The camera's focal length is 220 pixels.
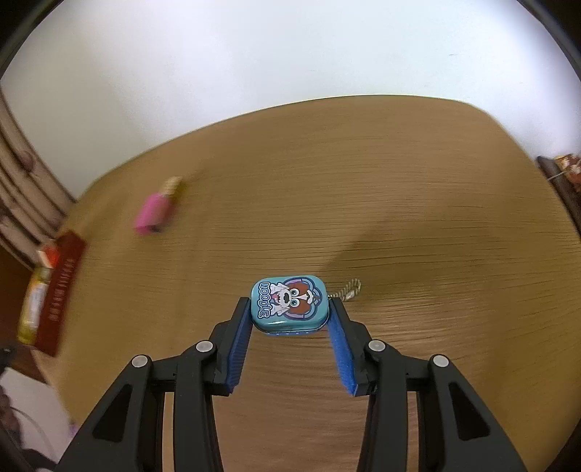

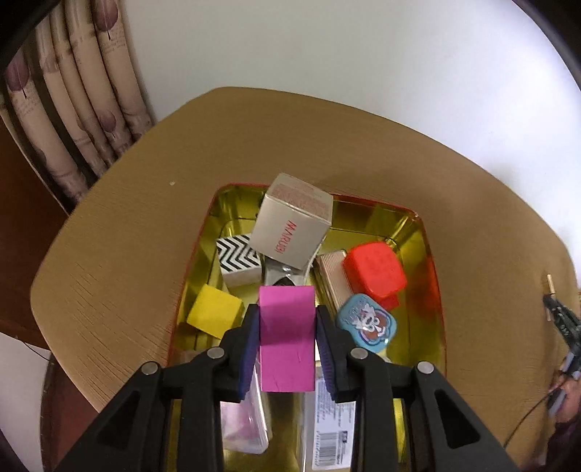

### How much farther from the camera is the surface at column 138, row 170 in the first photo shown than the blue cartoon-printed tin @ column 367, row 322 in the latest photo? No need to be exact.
0.26 metres

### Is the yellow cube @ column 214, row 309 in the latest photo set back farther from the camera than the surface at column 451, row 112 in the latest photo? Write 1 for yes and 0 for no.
0

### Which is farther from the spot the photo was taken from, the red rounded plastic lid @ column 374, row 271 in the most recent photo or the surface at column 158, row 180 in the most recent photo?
the surface at column 158, row 180 in the most recent photo

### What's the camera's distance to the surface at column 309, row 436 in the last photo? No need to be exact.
approximately 0.10 metres

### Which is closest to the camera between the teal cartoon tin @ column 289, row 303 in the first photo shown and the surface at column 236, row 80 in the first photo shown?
the teal cartoon tin @ column 289, row 303 in the first photo shown

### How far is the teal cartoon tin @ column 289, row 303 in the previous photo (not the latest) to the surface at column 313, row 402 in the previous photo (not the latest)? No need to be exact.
approximately 0.08 metres

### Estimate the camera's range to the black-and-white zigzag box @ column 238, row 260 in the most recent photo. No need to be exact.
approximately 0.15 metres

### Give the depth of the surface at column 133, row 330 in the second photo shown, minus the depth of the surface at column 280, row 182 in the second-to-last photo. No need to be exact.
-0.07 metres

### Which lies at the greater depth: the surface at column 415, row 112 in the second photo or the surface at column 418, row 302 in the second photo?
the surface at column 415, row 112 in the second photo

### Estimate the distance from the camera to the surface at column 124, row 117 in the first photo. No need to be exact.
approximately 0.37 metres

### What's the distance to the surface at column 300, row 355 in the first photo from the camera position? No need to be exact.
approximately 0.14 metres

